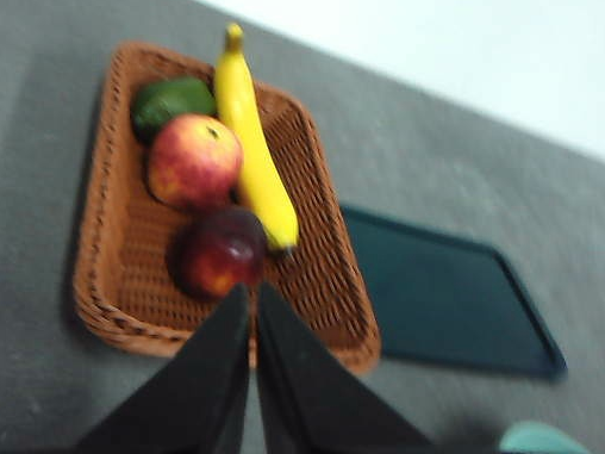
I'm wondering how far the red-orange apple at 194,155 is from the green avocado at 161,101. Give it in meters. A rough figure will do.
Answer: The green avocado at 161,101 and the red-orange apple at 194,155 sit about 0.07 m from each other.
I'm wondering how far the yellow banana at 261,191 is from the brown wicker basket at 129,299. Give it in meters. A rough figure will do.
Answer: The brown wicker basket at 129,299 and the yellow banana at 261,191 sit about 0.13 m from each other.
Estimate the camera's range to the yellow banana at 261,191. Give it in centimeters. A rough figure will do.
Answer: The camera sees the yellow banana at 261,191 at a depth of 43 cm.
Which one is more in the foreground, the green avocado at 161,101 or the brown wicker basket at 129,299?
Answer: Of the green avocado at 161,101 and the brown wicker basket at 129,299, the shallower in depth is the brown wicker basket.
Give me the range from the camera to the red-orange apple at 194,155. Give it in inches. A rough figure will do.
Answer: The camera is separated from the red-orange apple at 194,155 by 15 in.
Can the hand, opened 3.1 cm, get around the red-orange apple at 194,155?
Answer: no
